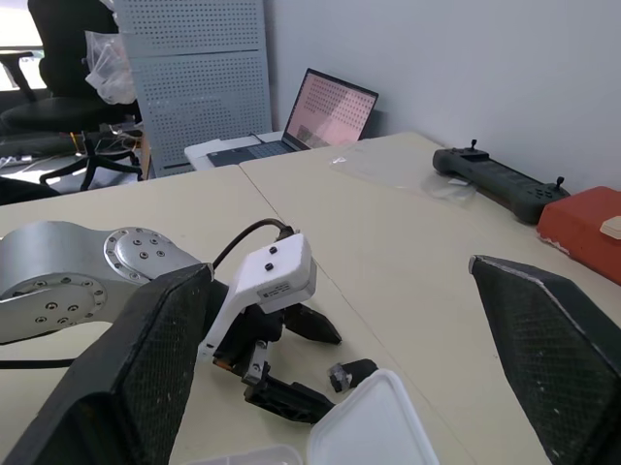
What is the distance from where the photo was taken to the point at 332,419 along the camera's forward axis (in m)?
0.24

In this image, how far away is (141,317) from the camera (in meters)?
0.07

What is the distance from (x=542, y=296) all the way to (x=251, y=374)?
0.23 metres

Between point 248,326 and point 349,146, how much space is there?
62.4 centimetres

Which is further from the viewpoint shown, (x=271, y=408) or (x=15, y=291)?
(x=271, y=408)

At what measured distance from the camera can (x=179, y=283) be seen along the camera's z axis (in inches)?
3.29

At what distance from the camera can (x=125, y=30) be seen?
125.4 centimetres

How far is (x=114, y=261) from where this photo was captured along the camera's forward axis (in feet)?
0.80

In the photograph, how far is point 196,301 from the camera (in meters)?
0.09

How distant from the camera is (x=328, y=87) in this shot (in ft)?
3.92

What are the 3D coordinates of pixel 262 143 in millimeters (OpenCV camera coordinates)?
(-161, -340, 1404)

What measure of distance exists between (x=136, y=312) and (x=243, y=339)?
21.5cm

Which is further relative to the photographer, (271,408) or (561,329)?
(271,408)

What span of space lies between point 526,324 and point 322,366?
11.81 inches

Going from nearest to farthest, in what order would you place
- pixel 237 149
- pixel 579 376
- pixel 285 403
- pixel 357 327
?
pixel 579 376 < pixel 285 403 < pixel 357 327 < pixel 237 149

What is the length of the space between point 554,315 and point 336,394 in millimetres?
295

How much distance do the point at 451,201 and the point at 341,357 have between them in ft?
1.26

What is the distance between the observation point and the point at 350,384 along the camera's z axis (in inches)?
13.25

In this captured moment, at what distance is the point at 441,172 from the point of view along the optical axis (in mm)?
728

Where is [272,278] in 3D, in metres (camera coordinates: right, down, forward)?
(-0.022, 0.027, 0.242)

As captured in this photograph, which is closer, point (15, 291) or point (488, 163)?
point (15, 291)

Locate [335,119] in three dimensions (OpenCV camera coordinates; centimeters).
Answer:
(9.0, -36.2, 118.2)

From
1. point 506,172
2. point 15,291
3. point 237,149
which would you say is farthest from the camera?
point 237,149
